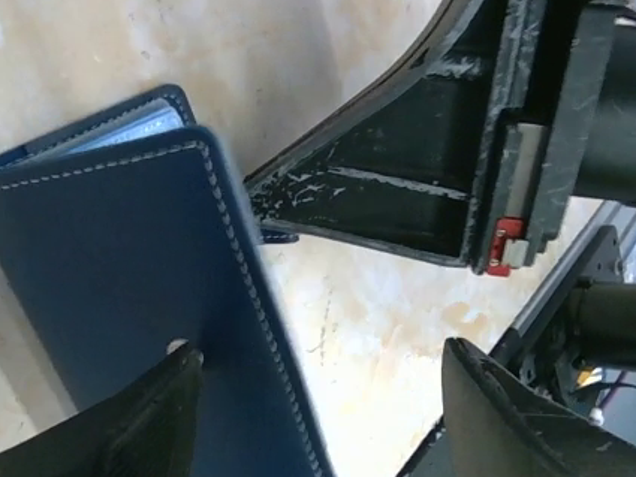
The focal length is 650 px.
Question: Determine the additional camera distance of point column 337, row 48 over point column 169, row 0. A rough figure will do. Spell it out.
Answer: six centimetres

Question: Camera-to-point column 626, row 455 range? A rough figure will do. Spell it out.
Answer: eight centimetres

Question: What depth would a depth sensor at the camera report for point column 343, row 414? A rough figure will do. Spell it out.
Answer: twenty-nine centimetres

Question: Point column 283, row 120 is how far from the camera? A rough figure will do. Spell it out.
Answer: twenty-six centimetres

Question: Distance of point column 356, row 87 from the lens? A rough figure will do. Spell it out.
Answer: twenty-nine centimetres

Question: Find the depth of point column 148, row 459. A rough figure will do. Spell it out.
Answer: ten centimetres

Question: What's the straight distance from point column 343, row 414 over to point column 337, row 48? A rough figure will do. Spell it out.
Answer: sixteen centimetres

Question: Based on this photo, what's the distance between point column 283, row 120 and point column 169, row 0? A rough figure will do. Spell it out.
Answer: six centimetres

